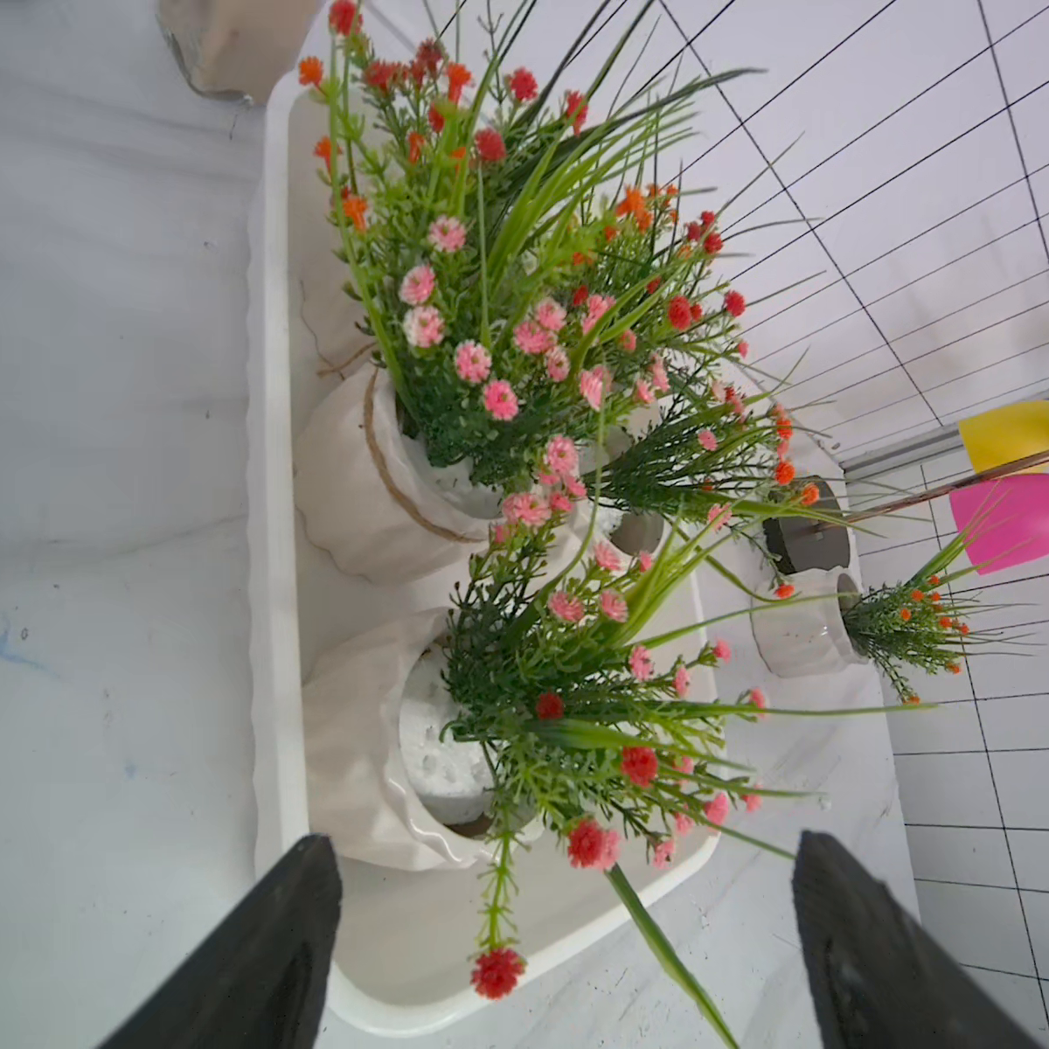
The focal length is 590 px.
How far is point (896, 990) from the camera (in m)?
0.07
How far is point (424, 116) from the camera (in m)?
0.17
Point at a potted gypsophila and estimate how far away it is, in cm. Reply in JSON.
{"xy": [464, 169], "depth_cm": 16.2}
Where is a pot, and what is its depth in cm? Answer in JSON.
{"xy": [802, 639], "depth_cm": 51.9}
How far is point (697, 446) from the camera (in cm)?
27.9
